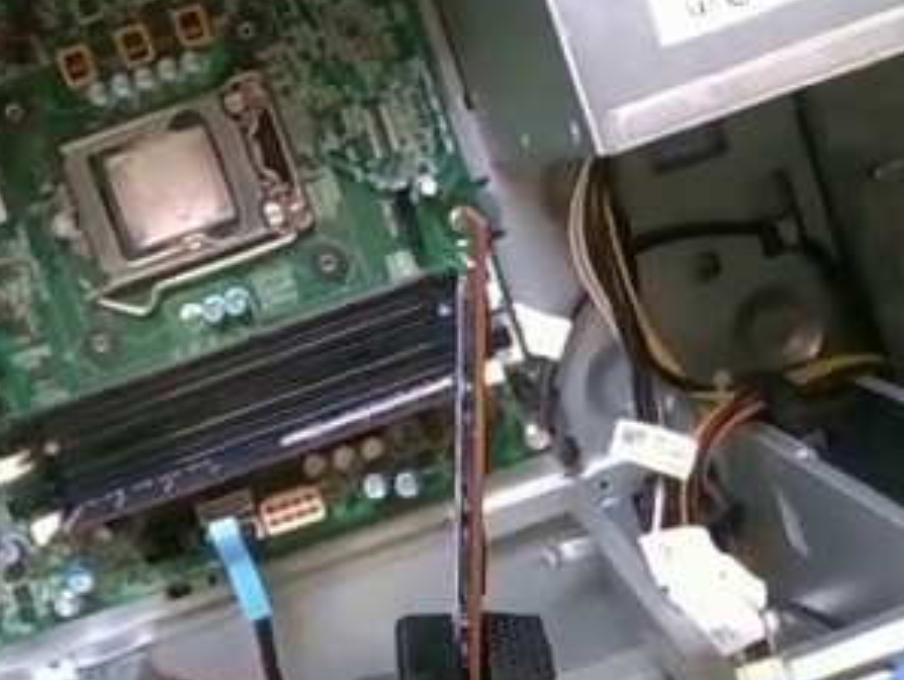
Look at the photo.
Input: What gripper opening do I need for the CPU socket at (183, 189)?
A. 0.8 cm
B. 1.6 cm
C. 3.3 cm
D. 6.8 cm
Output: D
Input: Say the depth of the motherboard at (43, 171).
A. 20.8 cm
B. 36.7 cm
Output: B
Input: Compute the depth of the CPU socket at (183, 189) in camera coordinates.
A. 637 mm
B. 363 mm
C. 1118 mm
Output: B
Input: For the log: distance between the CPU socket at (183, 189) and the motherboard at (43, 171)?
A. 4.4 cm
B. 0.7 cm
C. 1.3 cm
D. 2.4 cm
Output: A
